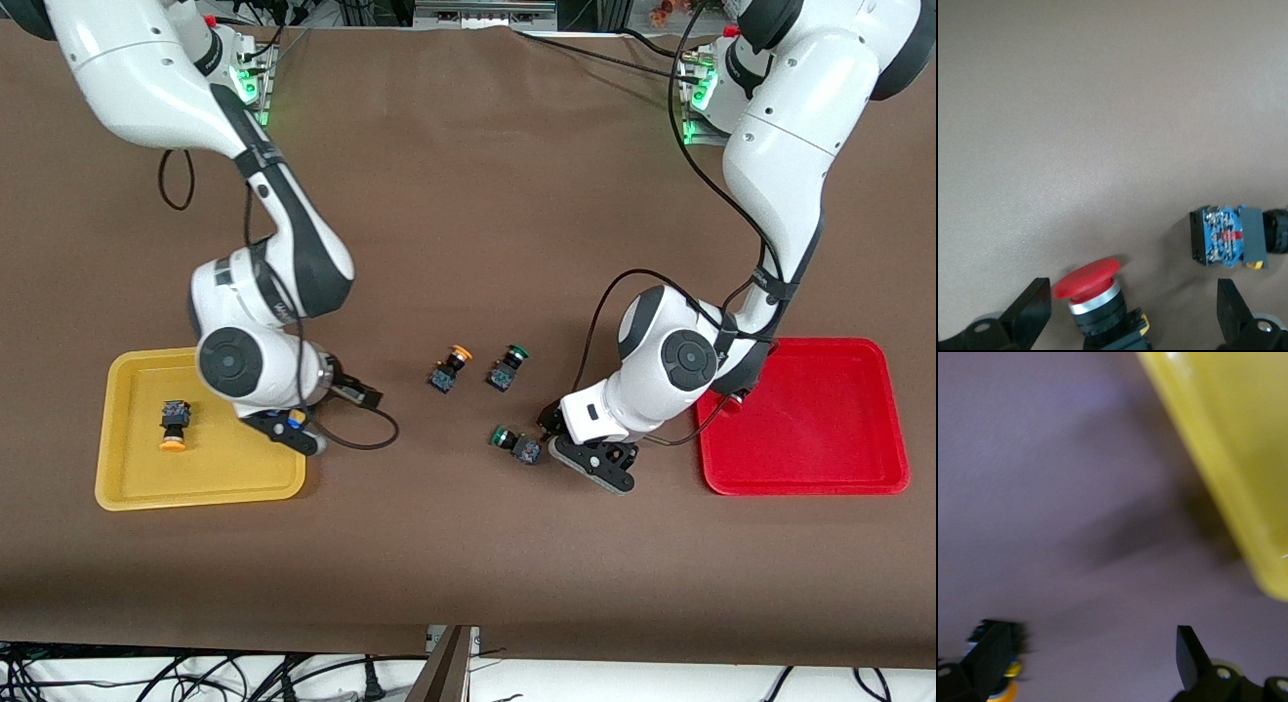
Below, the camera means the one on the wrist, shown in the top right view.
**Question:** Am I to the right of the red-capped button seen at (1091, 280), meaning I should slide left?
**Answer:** Yes.

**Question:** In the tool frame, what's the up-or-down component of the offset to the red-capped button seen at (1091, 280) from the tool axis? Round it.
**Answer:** Up by 0.01 m.

